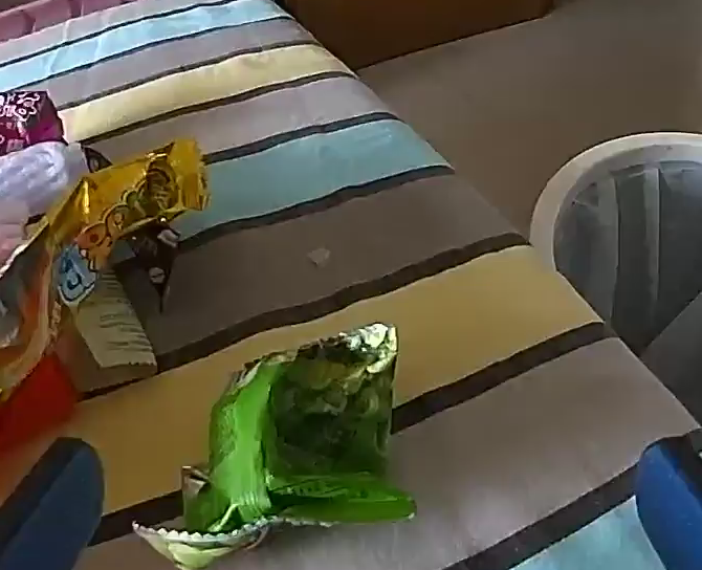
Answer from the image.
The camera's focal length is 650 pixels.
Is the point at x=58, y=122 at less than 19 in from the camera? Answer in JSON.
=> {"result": true}
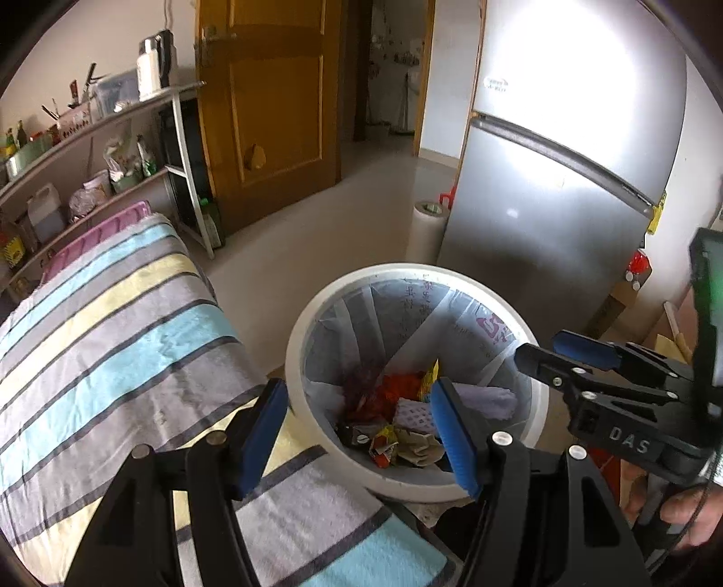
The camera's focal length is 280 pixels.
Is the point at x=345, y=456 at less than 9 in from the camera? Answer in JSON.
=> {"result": true}
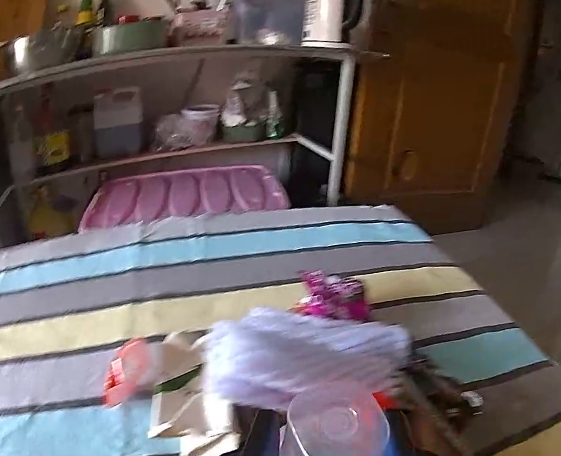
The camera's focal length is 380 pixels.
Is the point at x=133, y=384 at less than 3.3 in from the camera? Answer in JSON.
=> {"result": false}
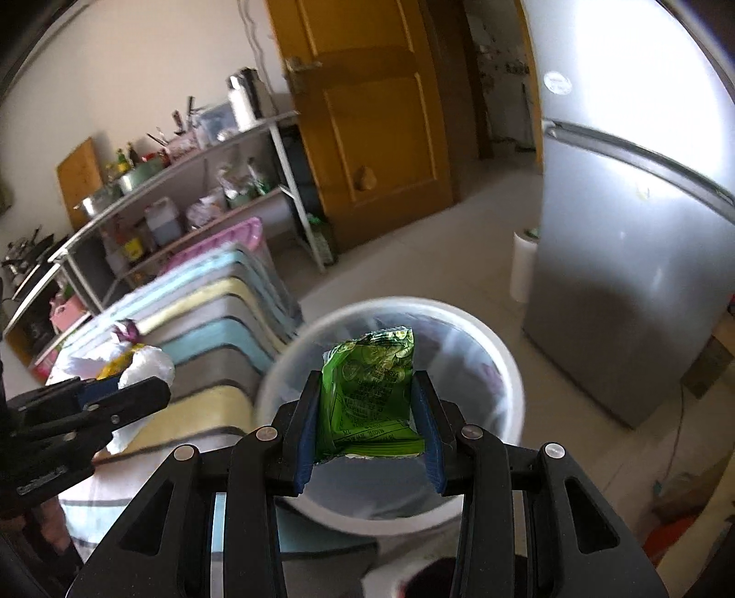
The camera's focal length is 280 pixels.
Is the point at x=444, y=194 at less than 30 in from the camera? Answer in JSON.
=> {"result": false}
